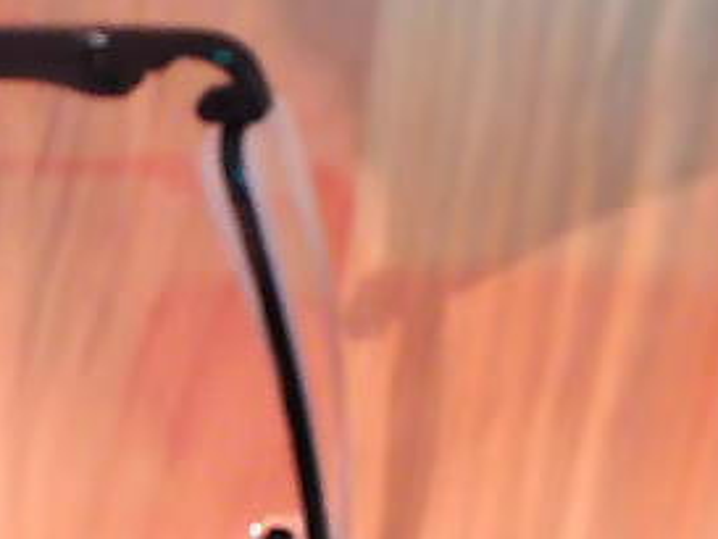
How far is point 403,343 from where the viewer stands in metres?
0.169

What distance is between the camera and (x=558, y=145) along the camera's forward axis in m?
0.163

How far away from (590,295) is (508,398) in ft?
0.060

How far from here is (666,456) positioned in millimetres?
167

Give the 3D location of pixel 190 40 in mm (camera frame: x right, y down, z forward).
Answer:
(-24, -32, 167)

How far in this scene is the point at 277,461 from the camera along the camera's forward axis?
0.174 metres

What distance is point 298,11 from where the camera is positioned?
0.165 m

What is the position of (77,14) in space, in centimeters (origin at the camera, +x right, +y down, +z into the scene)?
(-4.0, -3.6, 16.9)

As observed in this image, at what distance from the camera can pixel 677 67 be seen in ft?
0.526

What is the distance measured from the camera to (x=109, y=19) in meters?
0.168

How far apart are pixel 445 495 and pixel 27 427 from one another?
0.210ft

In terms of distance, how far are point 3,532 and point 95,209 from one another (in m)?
0.053

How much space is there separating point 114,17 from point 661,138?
7.7 centimetres

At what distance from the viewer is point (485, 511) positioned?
171mm

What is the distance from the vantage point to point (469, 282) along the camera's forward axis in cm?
16.7

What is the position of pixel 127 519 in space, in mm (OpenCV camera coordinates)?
(-35, 38, 178)

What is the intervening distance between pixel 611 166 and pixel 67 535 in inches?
3.83
